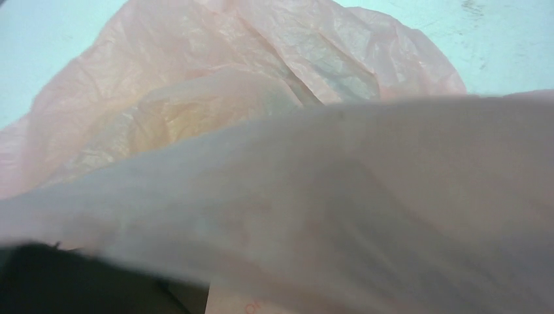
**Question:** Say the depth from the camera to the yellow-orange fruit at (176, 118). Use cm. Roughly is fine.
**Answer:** 24 cm

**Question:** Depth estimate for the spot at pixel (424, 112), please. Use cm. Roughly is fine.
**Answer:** 21 cm

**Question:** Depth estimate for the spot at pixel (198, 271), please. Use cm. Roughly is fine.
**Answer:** 10 cm

